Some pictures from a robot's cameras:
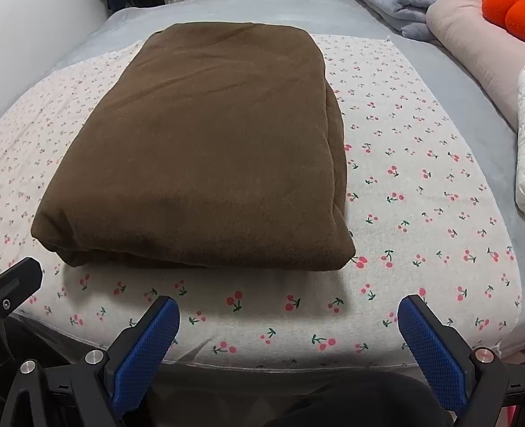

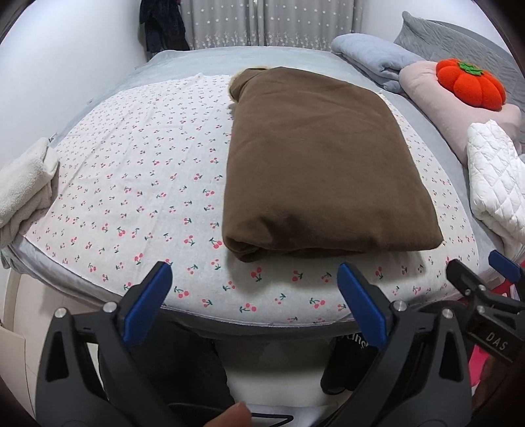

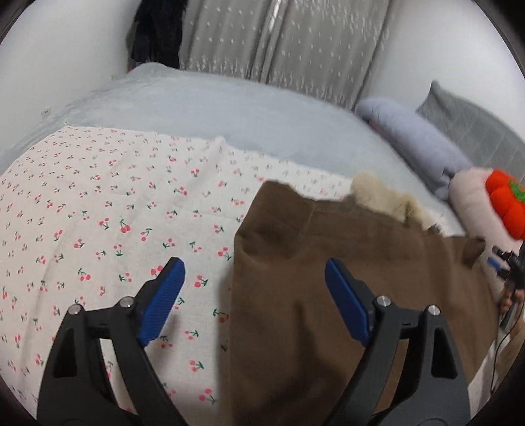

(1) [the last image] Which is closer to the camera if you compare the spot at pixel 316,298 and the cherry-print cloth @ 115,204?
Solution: From the camera's viewpoint, the closer of the spot at pixel 316,298 and the cherry-print cloth @ 115,204 is the spot at pixel 316,298.
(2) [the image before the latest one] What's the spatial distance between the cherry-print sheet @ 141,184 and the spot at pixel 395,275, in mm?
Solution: From the cherry-print sheet @ 141,184 to the spot at pixel 395,275 it is 402mm.
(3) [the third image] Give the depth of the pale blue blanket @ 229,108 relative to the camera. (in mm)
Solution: The pale blue blanket @ 229,108 is at a depth of 508mm.
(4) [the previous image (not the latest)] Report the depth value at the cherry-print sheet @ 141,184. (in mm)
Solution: The cherry-print sheet @ 141,184 sits 299mm from the camera.
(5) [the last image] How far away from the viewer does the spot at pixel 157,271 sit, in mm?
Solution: The camera is separated from the spot at pixel 157,271 by 158mm.
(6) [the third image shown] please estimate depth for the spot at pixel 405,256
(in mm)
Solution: The distance between the camera and the spot at pixel 405,256 comes out to 183mm.
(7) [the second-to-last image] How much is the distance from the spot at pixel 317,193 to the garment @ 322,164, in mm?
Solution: Going straight from the spot at pixel 317,193 to the garment @ 322,164 covers 34mm.
